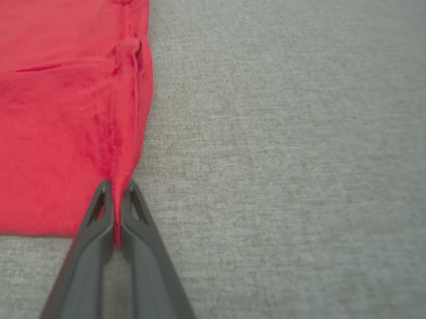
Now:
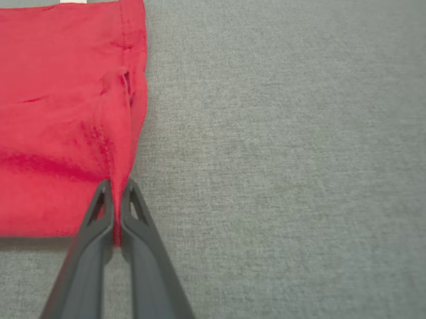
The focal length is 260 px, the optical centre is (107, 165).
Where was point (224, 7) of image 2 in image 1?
[279, 23]
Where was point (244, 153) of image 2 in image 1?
[374, 304]
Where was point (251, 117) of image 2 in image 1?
[370, 224]
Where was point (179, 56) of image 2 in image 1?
[231, 101]
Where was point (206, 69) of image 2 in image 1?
[278, 126]
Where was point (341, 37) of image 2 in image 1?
out of view
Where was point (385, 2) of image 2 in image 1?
out of view
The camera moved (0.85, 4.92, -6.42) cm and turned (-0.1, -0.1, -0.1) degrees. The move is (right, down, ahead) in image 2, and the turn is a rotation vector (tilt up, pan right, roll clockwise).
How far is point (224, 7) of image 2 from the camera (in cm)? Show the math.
Same point in image 1: (279, 23)
Lens distortion: too large to triangulate
Depth ≈ 23.2 cm
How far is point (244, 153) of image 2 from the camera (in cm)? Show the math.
Same point in image 1: (374, 304)
Lens distortion: too large to triangulate
Depth ≈ 13.9 cm
